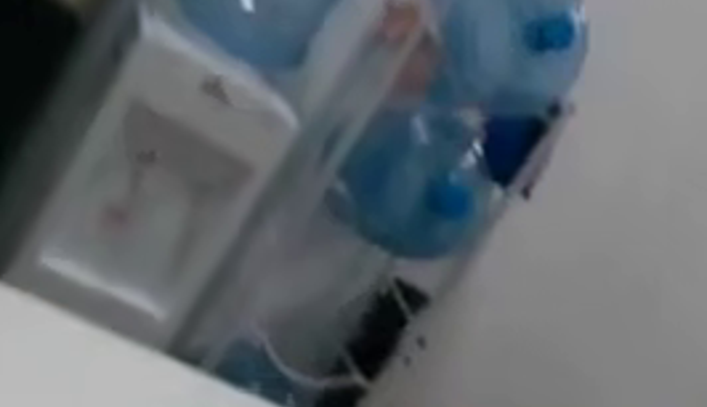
Question: How far is the surface at x=684, y=51 located from the surface at x=62, y=395 (metres)?
Answer: The distance from the surface at x=684, y=51 to the surface at x=62, y=395 is 1.84 m.

Question: Is it the case that the surface at x=684, y=51 lies farther from the camera than the surface at x=394, y=200?
Answer: Yep

Question: Distance, the surface at x=299, y=333 to the surface at x=200, y=357 (metres)?
Answer: The distance of the surface at x=299, y=333 from the surface at x=200, y=357 is about 0.30 m.

